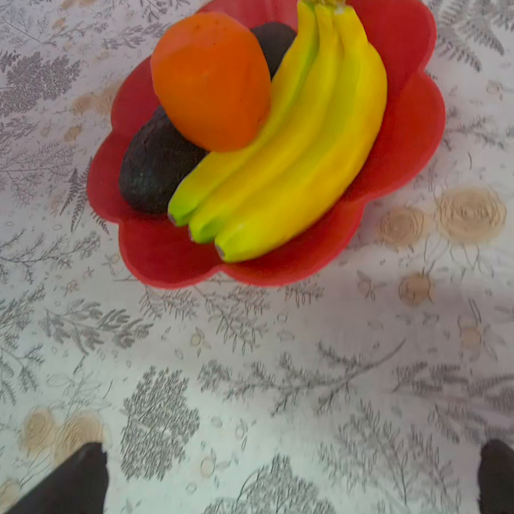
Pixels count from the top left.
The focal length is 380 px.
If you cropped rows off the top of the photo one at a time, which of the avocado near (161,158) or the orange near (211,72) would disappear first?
the orange
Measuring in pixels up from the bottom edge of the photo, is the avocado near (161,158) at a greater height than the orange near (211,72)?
no
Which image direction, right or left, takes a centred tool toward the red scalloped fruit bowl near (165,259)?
left
